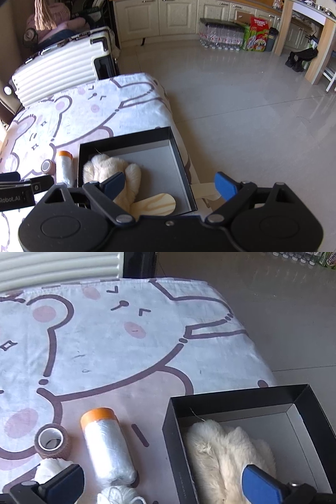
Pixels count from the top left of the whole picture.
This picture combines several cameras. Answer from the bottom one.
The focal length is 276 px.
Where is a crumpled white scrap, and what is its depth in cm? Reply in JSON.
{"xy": [49, 467], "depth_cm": 27.0}
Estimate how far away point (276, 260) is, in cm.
115.9
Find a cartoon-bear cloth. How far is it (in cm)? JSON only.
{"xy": [16, 357], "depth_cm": 39.5}
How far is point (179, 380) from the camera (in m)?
0.401
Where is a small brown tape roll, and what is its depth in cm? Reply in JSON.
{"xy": [51, 439], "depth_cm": 30.3}
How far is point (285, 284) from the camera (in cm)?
101.0
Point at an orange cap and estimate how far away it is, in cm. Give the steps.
Location: (98, 415)
Edges: (80, 421), (114, 413)
Size in pixels = sqrt((114 - 80)**2 + (421 - 413)**2) = 35 px
Real size ~ 4.1 cm
Depth = focal length * real size / size in pixels = 276 * 4.1 / 35 = 32.3 cm
